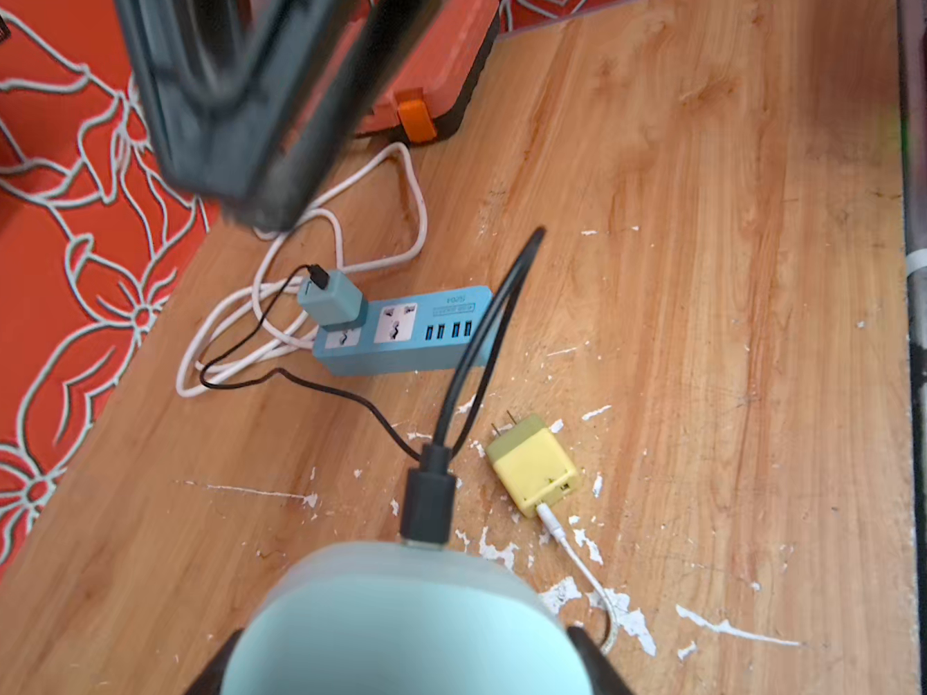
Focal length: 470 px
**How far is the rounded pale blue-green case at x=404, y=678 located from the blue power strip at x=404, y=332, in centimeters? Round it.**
My estimate is 31cm.

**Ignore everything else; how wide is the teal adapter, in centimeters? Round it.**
About 5cm.

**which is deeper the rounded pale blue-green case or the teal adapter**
I'd go with the teal adapter.

